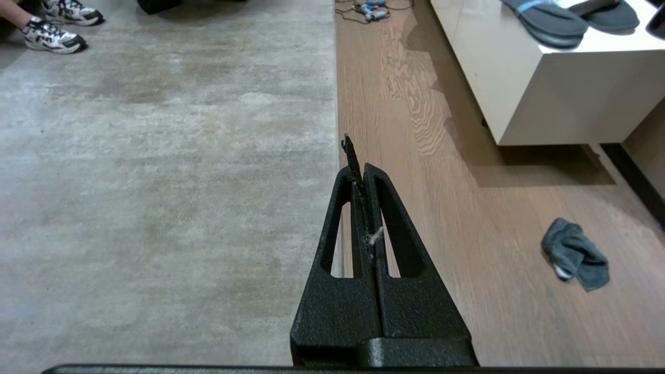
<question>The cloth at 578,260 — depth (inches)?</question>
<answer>Roughly 33.6 in from the viewpoint.</answer>
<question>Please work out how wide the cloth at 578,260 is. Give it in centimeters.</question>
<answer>Somewhere near 11.8 cm.</answer>
